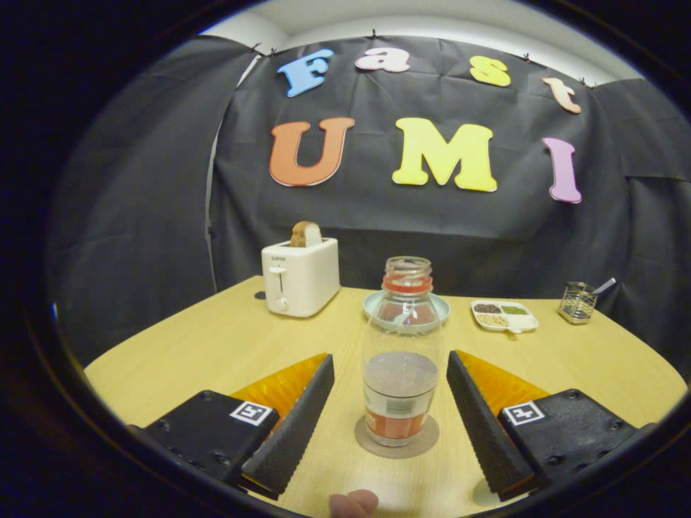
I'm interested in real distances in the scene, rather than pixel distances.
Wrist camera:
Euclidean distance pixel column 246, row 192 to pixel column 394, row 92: 72.1 centimeters.
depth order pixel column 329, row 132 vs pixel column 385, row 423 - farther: Pixel column 329, row 132.
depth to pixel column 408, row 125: 66.7 centimeters.
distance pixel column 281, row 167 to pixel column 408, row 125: 49.6 centimeters.
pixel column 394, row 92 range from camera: 64.5 centimeters.
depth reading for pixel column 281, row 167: 83.2 centimeters.
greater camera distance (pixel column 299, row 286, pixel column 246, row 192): Pixel column 246, row 192.
